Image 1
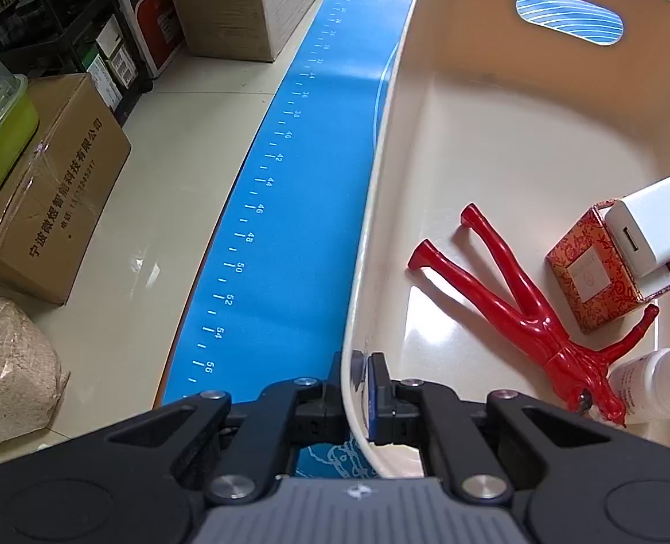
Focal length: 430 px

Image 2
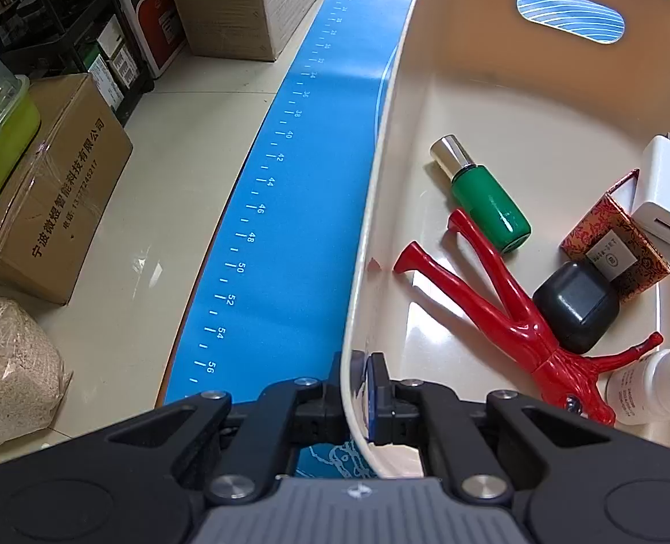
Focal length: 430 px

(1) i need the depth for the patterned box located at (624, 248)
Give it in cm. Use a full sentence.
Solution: From where the picture was taken, the patterned box located at (624, 248) is about 18.3 cm away.
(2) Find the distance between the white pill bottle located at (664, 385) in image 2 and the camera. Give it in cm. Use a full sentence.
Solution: The white pill bottle located at (664, 385) in image 2 lies at roughly 14.1 cm from the camera.
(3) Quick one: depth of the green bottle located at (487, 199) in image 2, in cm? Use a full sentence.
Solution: Measured from the camera, the green bottle located at (487, 199) in image 2 is 22.0 cm away.
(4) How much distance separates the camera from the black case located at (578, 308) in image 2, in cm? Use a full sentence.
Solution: The black case located at (578, 308) in image 2 appears at a camera distance of 19.4 cm.
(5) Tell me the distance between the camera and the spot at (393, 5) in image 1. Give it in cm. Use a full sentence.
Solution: The distance from the camera to the spot at (393, 5) in image 1 is 33.4 cm.
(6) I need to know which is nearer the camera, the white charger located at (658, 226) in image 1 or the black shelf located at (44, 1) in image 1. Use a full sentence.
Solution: Of the white charger located at (658, 226) in image 1 and the black shelf located at (44, 1) in image 1, the camera is closer to the white charger.
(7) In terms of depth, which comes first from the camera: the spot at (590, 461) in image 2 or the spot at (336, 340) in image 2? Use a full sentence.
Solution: Of the two, the spot at (590, 461) in image 2 and the spot at (336, 340) in image 2, the one nearest the camera is the spot at (590, 461) in image 2.
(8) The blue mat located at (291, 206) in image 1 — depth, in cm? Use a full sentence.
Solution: From where the picture was taken, the blue mat located at (291, 206) in image 1 is about 25.4 cm away.
